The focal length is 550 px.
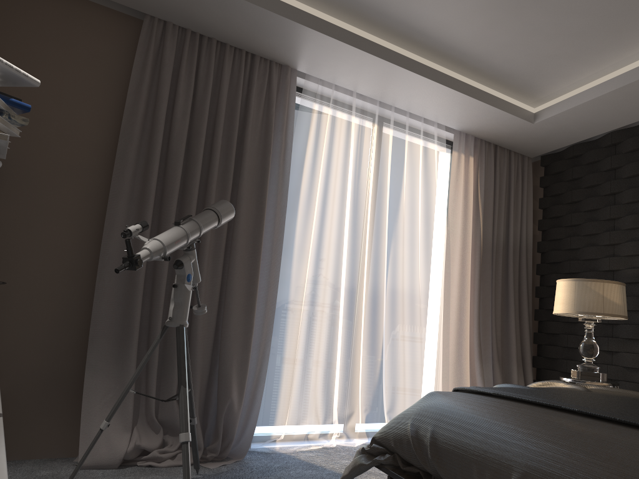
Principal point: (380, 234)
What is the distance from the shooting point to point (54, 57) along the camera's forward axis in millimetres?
3004

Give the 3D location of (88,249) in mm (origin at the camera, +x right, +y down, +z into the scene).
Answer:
(-1599, 87, 3017)

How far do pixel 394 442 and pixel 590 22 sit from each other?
2591 millimetres

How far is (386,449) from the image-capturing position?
2.29 m

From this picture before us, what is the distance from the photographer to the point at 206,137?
339 cm

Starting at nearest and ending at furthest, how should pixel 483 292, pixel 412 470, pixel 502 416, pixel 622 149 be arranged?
pixel 502 416 → pixel 412 470 → pixel 622 149 → pixel 483 292

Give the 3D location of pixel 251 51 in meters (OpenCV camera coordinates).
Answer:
(-0.83, -1.18, 3.56)

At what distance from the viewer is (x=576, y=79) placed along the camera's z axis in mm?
3916

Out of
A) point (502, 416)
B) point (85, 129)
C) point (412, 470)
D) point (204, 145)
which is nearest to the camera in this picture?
point (502, 416)

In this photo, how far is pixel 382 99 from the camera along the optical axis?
412 centimetres

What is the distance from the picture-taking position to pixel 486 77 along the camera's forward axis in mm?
4014

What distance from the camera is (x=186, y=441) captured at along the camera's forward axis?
2.30 meters

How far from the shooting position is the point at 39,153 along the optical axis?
9.58ft

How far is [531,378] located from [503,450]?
3.09 m

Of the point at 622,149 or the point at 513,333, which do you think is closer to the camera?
the point at 622,149

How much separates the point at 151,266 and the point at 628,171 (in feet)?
11.1

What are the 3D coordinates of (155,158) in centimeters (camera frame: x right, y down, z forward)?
(-128, -43, 311)

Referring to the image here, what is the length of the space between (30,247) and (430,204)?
272 cm

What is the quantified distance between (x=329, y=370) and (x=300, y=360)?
0.69 feet

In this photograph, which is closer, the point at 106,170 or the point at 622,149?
the point at 106,170

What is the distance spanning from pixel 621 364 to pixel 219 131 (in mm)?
3171

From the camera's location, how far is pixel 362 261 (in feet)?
12.9
